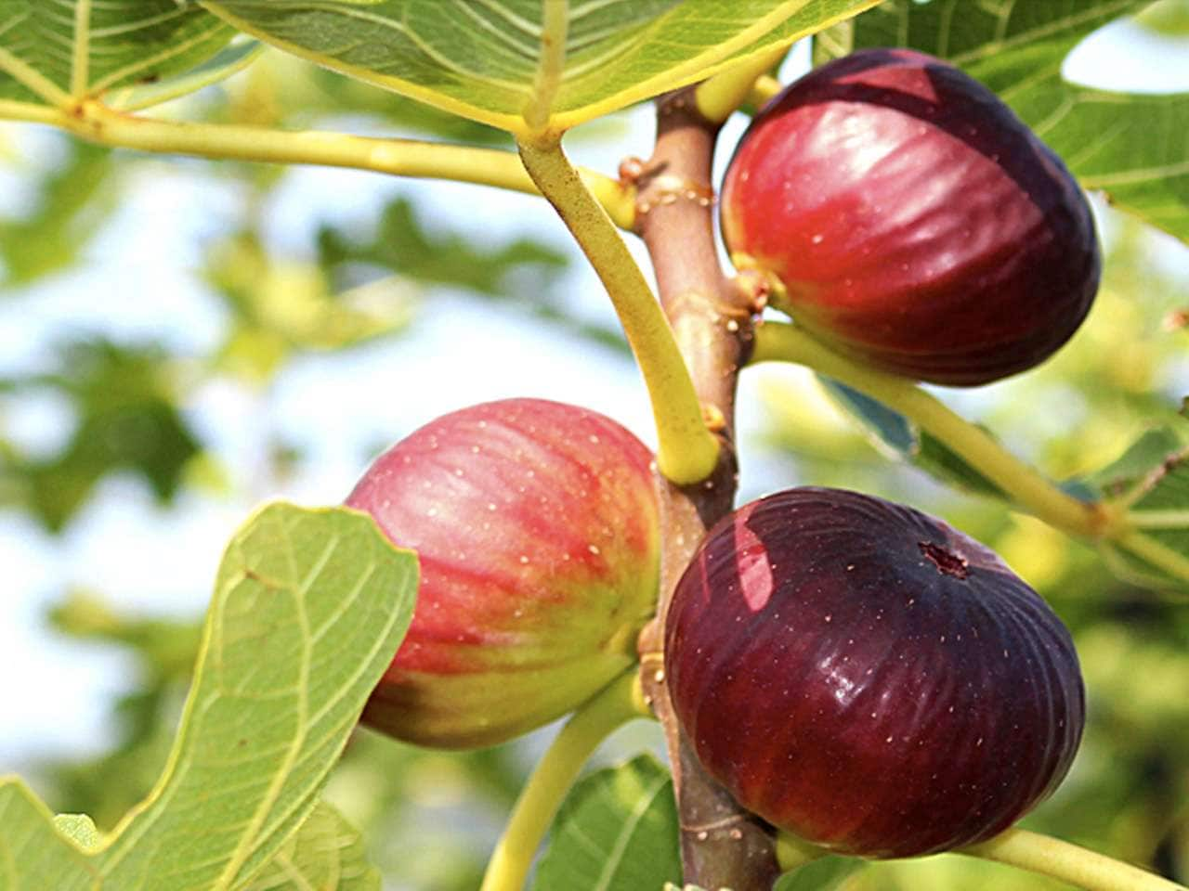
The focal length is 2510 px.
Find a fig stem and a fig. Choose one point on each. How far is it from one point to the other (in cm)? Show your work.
Fig stem: pixel (314, 152), depth ≈ 31.4 cm
Fig: pixel (868, 676), depth ≈ 27.8 cm
Gap in the image plane ≈ 9.0 cm
Depth gap = 31.4 − 27.8 = 3.6 cm
Straight-line distance = √(gap in the image plane² + depth gap²) = √(9.0² + 3.6²) = 9.7 cm
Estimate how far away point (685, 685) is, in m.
0.286
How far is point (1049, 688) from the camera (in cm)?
28.6
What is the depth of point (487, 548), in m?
0.308
